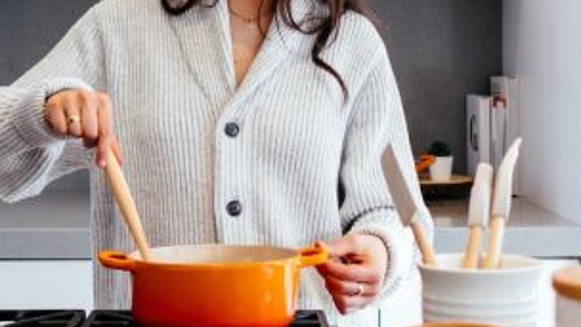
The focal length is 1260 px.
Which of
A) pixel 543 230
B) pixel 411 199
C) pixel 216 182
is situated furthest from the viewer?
pixel 543 230

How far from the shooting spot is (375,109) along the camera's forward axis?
5.64ft

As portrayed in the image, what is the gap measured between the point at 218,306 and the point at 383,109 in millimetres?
651

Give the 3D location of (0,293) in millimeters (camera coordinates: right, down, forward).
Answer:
(-551, 247, 2395)

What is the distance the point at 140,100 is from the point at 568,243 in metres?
1.06

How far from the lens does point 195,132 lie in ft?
5.40

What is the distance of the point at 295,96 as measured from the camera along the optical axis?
1674 mm

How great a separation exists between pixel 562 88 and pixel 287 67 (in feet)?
3.27

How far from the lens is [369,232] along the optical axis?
159 cm

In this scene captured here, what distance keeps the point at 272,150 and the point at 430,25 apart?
153cm

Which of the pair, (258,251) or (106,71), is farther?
(106,71)

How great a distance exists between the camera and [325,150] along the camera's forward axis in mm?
1667

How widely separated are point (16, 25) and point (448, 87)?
1070 mm

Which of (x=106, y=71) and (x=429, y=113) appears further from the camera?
(x=429, y=113)

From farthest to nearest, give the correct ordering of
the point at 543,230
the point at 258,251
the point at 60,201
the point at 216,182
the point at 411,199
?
the point at 60,201, the point at 543,230, the point at 216,182, the point at 258,251, the point at 411,199

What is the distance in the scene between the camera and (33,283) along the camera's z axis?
240 centimetres

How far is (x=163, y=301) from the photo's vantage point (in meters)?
1.14

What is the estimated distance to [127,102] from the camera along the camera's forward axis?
169cm

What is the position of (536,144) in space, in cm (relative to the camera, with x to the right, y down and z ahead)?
(53, -4, 272)

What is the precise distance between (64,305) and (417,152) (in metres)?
1.06

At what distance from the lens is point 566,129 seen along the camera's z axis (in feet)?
8.18

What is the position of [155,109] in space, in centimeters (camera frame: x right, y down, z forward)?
(-18, -7, 166)

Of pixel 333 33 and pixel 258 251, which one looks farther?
pixel 333 33
